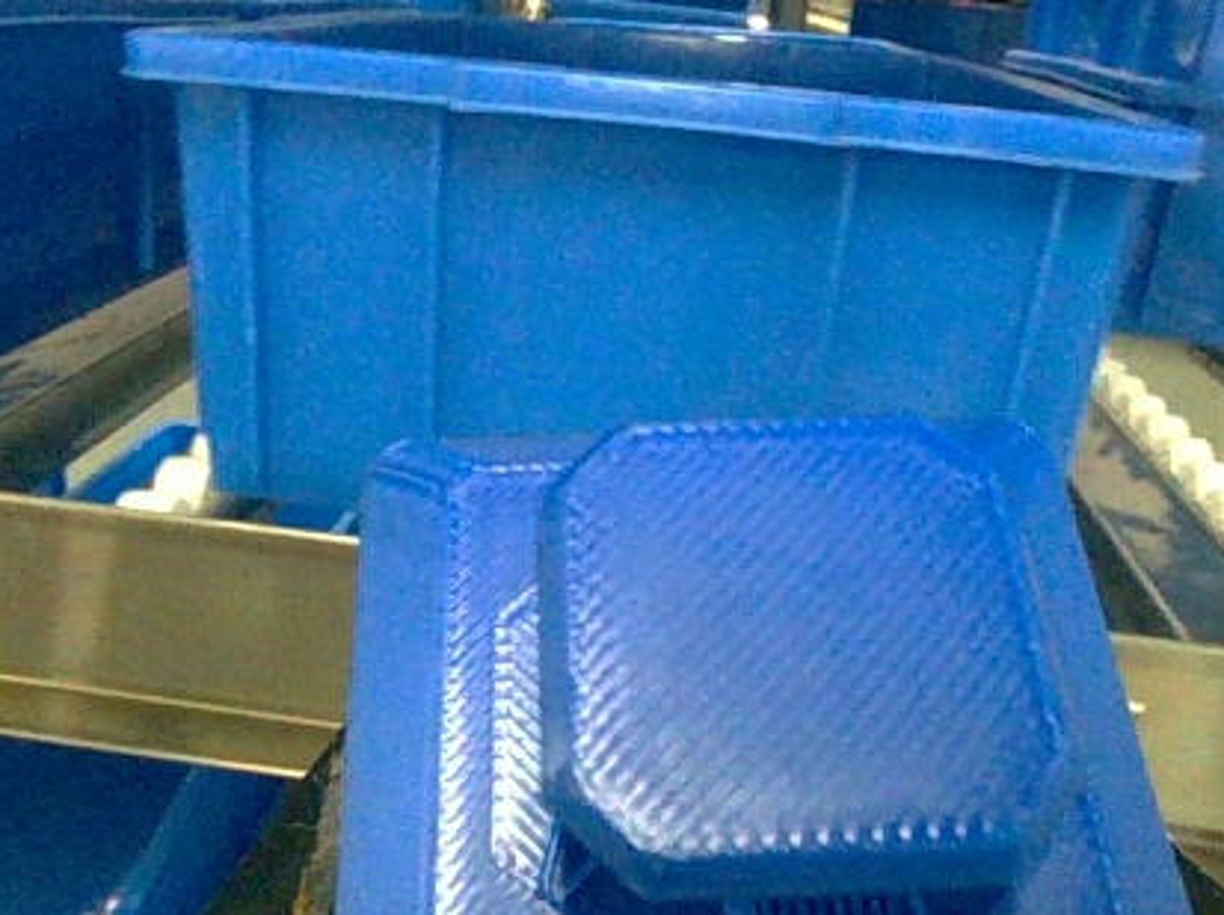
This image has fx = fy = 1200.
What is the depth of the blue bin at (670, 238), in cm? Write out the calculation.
True size: about 31.6 cm
Edge pixels: (199, 272), (1136, 206)
Size in the image = sqrt((1136 - 199)^2 + (272 - 206)^2) = 939 px
Distance = focal length * true size / size in the image = 1200 * 31.6 / 939 = 40.4 cm
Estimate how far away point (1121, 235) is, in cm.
39.0
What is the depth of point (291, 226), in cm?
41.1
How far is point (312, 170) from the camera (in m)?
0.402
